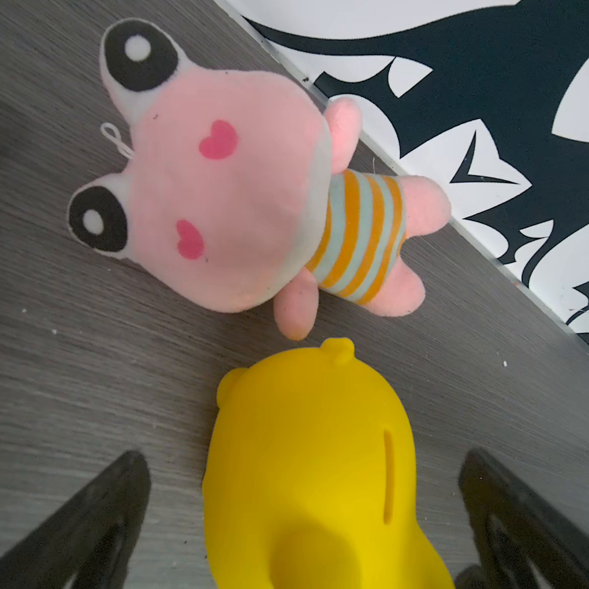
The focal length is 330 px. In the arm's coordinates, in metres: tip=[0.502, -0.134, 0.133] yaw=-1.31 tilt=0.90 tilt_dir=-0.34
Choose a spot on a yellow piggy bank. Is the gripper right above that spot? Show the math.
Yellow piggy bank: at (307, 485)
Where the gripper would land: (245, 447)
Gap right in the image ≈ 0.014 m
Gap up in the image ≈ -0.010 m
Image right, in the arm's axes = (cos(yaw), sin(yaw)) = (cos(-1.31), sin(-1.31)) = (0.258, -0.966)
Image up, in the arm's axes = (-sin(yaw), cos(yaw)) = (0.966, 0.258)
Move = gap right · image right + gap up · image up = 0.014 · (0.258, -0.966) + (-0.010) · (0.966, 0.258) = (-0.006, -0.016) m
Goal = tip + move = (0.502, -0.134) + (-0.006, -0.016) = (0.496, -0.150) m
Length of the move = √((-0.006)² + (-0.016)²) = 0.017 m
Lined up (within 0.02 m)? 0.017 < 0.02, so yes
